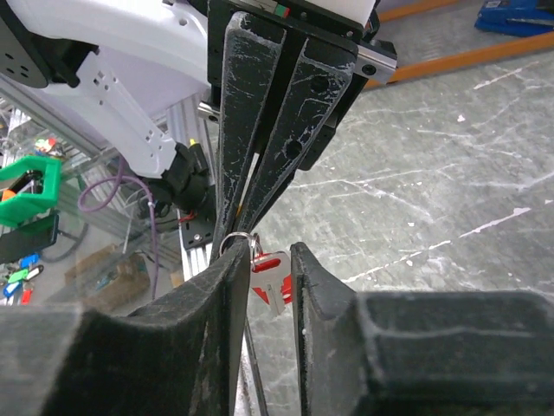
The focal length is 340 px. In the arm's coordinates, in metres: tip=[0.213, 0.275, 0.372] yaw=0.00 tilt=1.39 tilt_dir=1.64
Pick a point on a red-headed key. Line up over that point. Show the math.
Red-headed key: at (269, 274)
Going straight down, the gripper lands at: (370, 341)
Error right in the image ≈ -0.014 m
Error up in the image ≈ -0.004 m
Image right, in the arm's axes = (cos(yaw), sin(yaw)) = (cos(0.00), sin(0.00)) = (1.000, 0.000)
Image up, in the arm's axes = (-sin(yaw), cos(yaw)) = (0.000, 1.000)
Move = error right · image right + error up · image up = -0.014 · (1.000, 0.000) + (-0.004) · (0.000, 1.000) = (-0.014, -0.004) m
Target = tip + move = (0.213, 0.275) + (-0.014, -0.004) = (0.199, 0.271) m
Length of the move = √((-0.014)² + (-0.004)²) = 0.015 m
Lined up already (within 0.02 m)? 0.015 < 0.02, so yes
